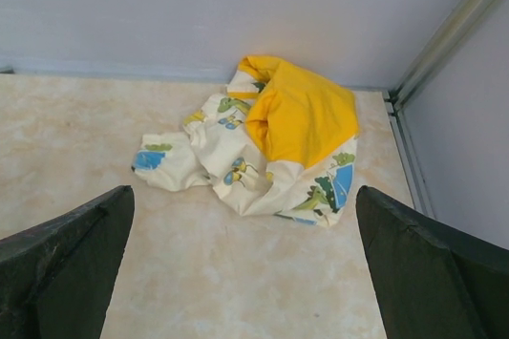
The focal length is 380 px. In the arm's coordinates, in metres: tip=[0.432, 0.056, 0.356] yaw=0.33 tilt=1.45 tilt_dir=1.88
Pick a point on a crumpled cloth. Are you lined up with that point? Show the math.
Crumpled cloth: at (273, 143)
Going straight down, the gripper lands at: (203, 317)
Offset right in the image ~ 0.066 m
Offset up in the image ~ 0.179 m
Image right, in the arm's axes = (cos(yaw), sin(yaw)) = (cos(0.33), sin(0.33)) = (0.946, 0.324)
Image up, in the arm's axes = (-sin(yaw), cos(yaw)) = (-0.324, 0.946)
Move = offset right * image right + offset up * image up = 0.066 * (0.946, 0.324) + 0.179 * (-0.324, 0.946) = (0.004, 0.191) m
Target = tip + move = (0.432, 0.056) + (0.004, 0.191) = (0.436, 0.247) m
Length of the move = sqrt(0.004**2 + 0.191**2) = 0.191 m
Lined up (within 0.02 m)? 0.191 >= 0.02, so no
